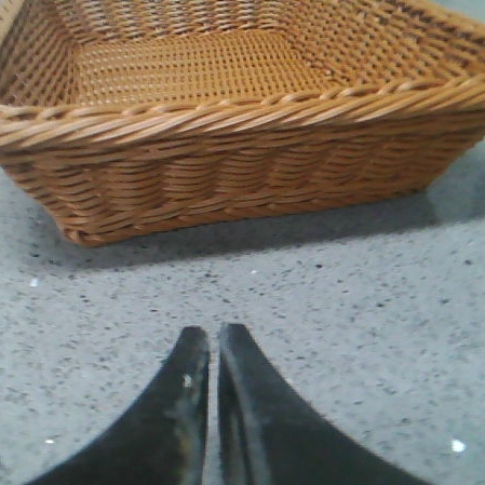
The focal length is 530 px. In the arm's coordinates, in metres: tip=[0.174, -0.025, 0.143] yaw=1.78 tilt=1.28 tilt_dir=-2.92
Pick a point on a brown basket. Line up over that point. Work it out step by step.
Brown basket: at (143, 116)
Where the gripper would land: (208, 481)
Error right in the picture: about -0.023 m
Error up in the picture: about 0.087 m
Picture right, in the arm's axes = (cos(yaw), sin(yaw)) = (cos(1.78), sin(1.78)) = (-0.208, 0.978)
Picture up, in the arm's axes = (-sin(yaw), cos(yaw)) = (-0.978, -0.208)
Move = error right * picture right + error up * picture up = -0.023 * (-0.208, 0.978) + 0.087 * (-0.978, -0.208) = (-0.080, -0.041) m
New position = tip + move = (0.174, -0.025) + (-0.080, -0.041) = (0.094, -0.066) m
Distance to move = sqrt((-0.080)^2 + (-0.041)^2) = 0.090 m
Lined up before moving (within 0.02 m)? 0.090 >= 0.02, so no
